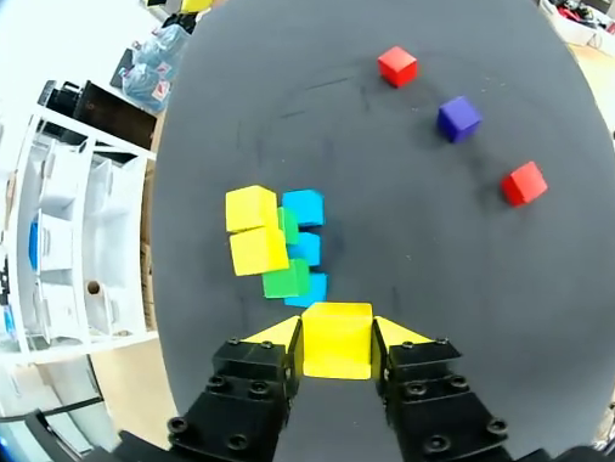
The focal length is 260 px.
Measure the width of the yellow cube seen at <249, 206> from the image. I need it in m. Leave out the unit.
0.040
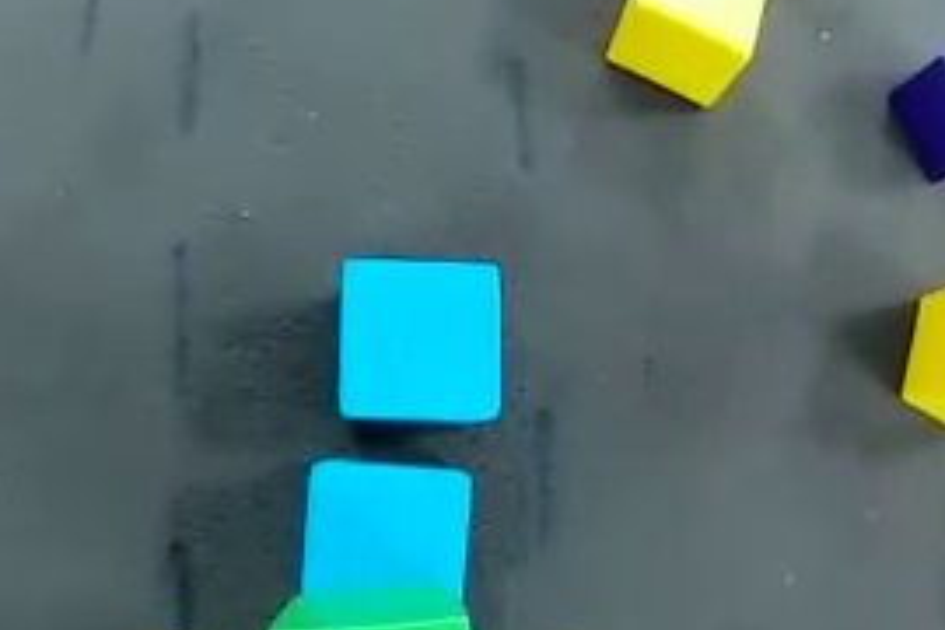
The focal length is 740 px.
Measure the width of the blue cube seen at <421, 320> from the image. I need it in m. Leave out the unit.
0.029
